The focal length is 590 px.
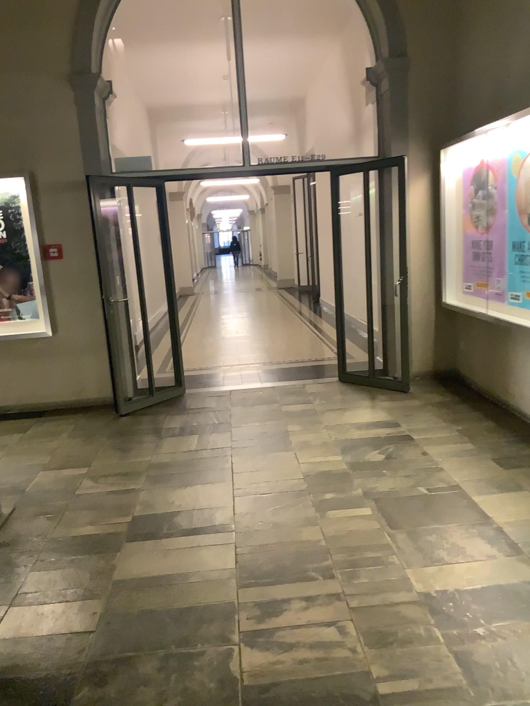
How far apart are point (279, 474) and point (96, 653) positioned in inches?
69.8

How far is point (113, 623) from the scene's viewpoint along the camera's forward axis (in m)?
2.42

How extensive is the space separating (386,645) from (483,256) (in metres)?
3.46

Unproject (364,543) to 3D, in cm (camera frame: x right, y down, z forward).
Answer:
(50, 98, 290)

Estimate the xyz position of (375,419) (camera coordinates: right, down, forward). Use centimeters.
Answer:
(91, 60, 479)

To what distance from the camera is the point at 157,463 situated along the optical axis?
13.5ft

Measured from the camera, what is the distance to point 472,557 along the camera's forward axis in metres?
2.71

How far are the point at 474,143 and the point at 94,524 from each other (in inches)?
152

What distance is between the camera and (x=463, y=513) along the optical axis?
3.13 meters

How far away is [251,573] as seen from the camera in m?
2.70

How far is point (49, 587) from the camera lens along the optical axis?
2.70 m

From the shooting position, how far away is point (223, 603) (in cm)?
250

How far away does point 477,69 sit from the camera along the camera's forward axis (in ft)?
15.0

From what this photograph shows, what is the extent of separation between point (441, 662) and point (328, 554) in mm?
813

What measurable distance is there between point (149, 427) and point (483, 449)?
2.62 metres

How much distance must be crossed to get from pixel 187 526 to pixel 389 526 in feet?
3.52

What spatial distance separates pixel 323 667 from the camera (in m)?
2.10

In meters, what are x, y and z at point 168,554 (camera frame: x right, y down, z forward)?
(-0.47, 1.04, 2.91)
